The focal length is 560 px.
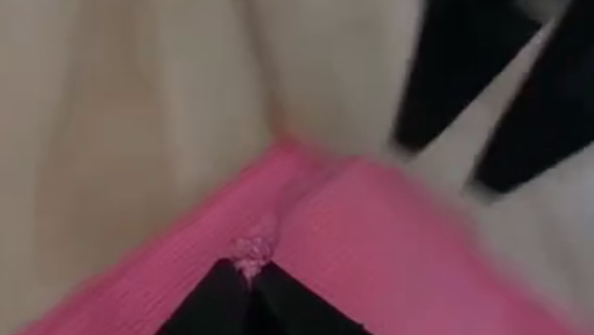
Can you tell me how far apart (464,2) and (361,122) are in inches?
3.53

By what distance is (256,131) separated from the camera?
225 millimetres

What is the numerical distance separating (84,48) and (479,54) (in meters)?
0.14

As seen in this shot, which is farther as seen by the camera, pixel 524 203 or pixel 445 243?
pixel 524 203

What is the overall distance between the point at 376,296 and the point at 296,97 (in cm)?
9.8

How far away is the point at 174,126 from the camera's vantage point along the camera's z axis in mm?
204

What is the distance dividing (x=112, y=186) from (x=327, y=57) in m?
0.14

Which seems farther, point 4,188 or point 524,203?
point 524,203

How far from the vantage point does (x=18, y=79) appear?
18.0 centimetres

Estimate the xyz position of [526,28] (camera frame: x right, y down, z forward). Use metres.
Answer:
(0.064, -0.039, 0.173)

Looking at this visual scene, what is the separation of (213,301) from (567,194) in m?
0.28

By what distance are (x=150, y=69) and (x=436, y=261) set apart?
133mm

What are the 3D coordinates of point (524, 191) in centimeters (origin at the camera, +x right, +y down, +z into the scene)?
(11.0, 1.2, 29.5)

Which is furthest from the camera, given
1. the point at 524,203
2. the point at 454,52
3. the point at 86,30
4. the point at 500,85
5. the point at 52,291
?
the point at 500,85

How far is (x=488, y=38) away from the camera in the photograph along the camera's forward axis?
0.575 feet

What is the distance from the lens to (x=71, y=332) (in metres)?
0.14

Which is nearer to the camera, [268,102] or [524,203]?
[268,102]

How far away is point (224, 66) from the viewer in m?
0.24

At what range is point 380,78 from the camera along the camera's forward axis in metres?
0.29

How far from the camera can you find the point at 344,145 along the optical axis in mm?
246

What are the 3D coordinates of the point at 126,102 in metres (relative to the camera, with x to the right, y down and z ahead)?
(-0.063, -0.024, 0.199)

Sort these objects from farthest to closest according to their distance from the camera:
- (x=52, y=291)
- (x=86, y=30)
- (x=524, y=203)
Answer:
(x=524, y=203), (x=86, y=30), (x=52, y=291)

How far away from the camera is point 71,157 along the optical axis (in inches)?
6.80
